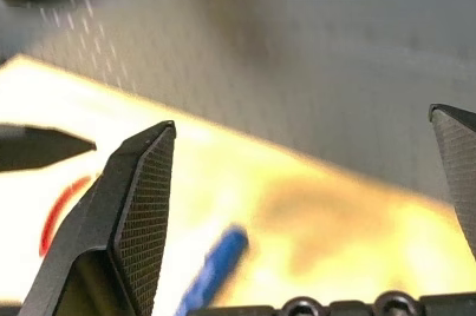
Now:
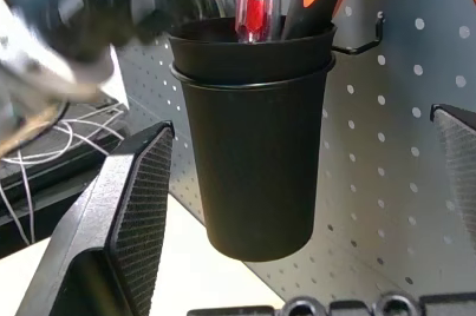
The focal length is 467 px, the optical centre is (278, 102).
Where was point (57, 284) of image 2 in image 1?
on the gripper
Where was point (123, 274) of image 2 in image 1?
on the gripper
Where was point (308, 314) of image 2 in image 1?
on the gripper
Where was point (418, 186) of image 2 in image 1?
out of view
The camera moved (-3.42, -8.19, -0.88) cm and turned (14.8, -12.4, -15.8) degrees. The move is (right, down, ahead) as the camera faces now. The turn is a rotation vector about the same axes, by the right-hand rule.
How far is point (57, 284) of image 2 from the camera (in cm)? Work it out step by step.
In image 1: it moves with the camera, so can't triangulate
Estimated depth ≈ 7.5 cm
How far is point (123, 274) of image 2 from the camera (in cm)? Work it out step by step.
In image 1: it moves with the camera, so can't triangulate
Estimated depth ≈ 8.6 cm
